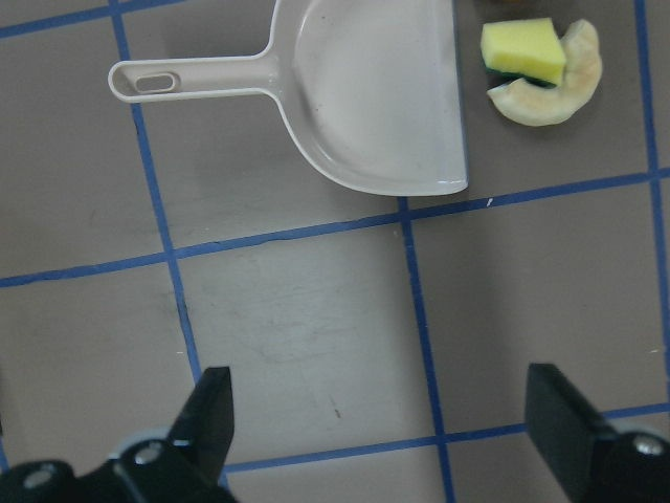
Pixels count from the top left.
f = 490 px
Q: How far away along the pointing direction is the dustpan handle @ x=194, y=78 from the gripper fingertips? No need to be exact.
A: 26 centimeters along the approach axis.
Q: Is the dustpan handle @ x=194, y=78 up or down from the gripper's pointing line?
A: You'd move up.
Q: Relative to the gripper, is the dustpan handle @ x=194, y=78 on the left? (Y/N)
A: Y
